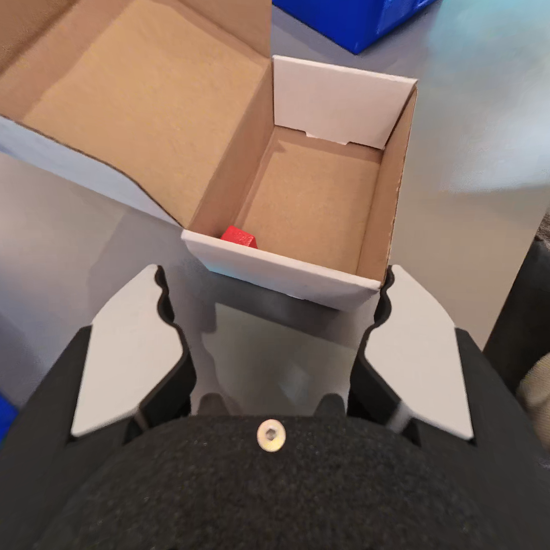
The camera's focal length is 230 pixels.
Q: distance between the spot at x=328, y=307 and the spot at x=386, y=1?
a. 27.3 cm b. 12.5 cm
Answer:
a.
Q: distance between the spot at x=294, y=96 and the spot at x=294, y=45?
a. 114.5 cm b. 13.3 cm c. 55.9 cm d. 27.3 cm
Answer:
b.
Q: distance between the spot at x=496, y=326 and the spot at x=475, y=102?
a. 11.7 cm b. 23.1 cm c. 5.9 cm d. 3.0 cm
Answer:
b.
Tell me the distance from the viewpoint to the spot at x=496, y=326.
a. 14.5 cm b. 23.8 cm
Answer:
b.
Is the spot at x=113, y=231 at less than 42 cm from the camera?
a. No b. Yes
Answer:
b.
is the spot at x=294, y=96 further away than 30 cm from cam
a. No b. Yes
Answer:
a.
